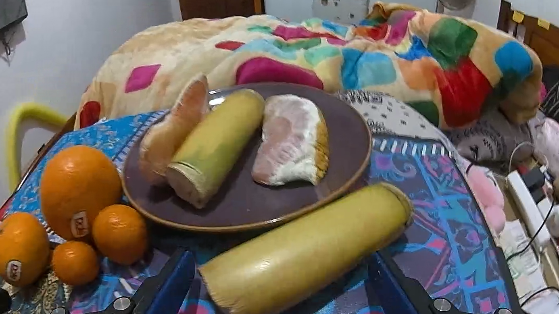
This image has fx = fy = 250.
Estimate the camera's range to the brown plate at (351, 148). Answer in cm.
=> ~16.7 cm
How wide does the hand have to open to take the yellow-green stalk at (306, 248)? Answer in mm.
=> ~33 mm
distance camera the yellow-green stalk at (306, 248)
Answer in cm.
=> ~10.0 cm
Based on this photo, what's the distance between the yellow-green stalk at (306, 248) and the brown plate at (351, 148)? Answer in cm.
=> ~9.4 cm
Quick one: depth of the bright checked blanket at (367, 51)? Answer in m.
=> ~0.485 m
